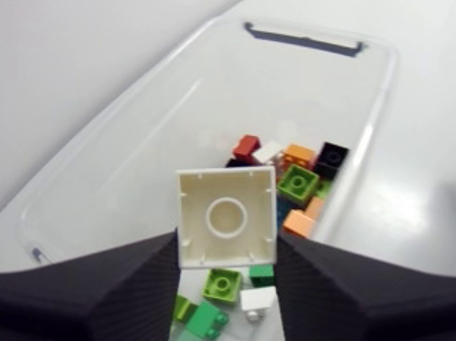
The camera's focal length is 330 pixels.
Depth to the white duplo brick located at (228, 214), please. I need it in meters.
0.104 m.

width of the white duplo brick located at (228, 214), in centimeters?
3.0 cm.

